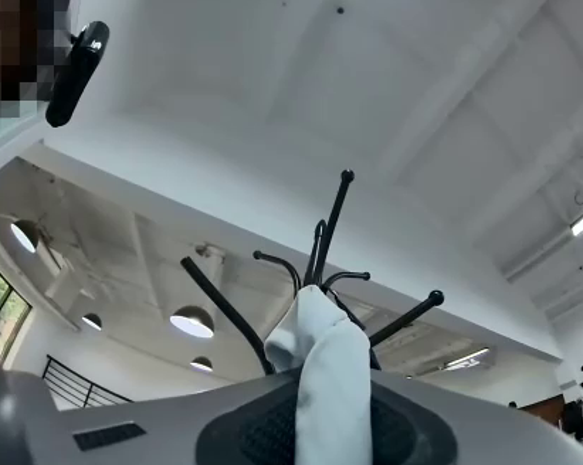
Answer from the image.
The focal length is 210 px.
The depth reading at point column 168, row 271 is 4.0 meters.
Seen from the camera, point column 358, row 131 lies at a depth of 2.1 meters.
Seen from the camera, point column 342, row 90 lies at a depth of 1.9 meters.
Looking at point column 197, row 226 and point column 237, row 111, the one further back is point column 237, row 111.
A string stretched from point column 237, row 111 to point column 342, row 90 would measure 1.0 meters.
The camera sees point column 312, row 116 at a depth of 2.1 meters.
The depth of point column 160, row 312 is 4.9 meters.
